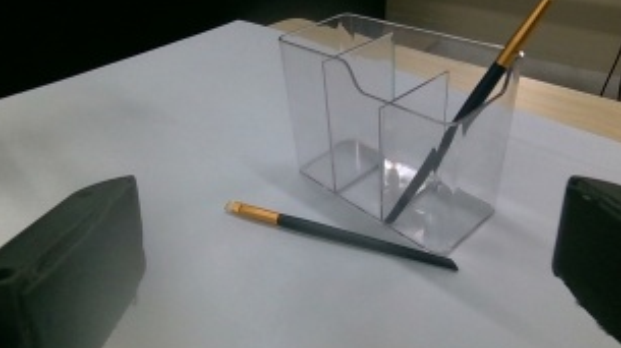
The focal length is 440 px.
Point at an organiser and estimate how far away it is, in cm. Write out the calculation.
Pixel: (383, 76)
Edge pixels: (289, 109), (504, 157)
Apparent size = sqrt((504 - 289)^2 + (157 - 109)^2) = 220 px
Physical size ≈ 13.2 cm
Distance from the camera = focal length * physical size / apparent size = 440 * 13.2 / 220 = 26.4 cm
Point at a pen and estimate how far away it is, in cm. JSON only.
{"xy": [243, 210], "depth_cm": 28.7}
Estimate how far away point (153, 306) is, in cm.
23.7
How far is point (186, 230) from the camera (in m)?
0.28
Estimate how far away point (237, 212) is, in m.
0.29
